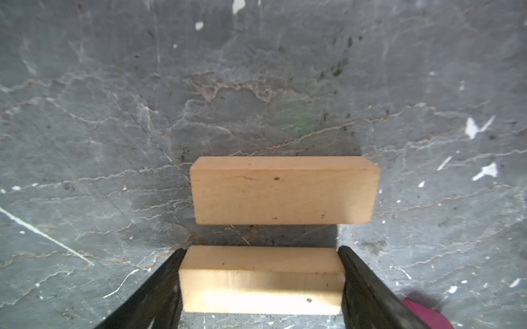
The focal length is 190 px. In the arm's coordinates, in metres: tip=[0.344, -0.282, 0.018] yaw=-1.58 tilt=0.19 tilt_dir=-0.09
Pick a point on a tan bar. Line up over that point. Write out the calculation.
Tan bar: at (261, 296)
Spot straight below the gripper: (261, 262)
Gap right in the image: about 0.000 m
Gap up in the image: about -0.002 m
Image right, in the arm's axes = (cos(yaw), sin(yaw)) = (cos(-1.58), sin(-1.58)) = (-0.009, -1.000)
Image up, in the arm's axes = (-sin(yaw), cos(yaw)) = (1.000, -0.009)
Move = gap right * image right + gap up * image up = 0.000 * (-0.009, -1.000) + (-0.002) * (1.000, -0.009) = (-0.002, 0.000) m
Goal = tip + move = (0.344, -0.282) + (-0.002, 0.000) = (0.342, -0.282) m
Length of the move = sqrt((-0.002)^2 + 0.000^2) = 0.002 m
Lined up before the move (within 0.02 m)? 0.002 < 0.02, so yes
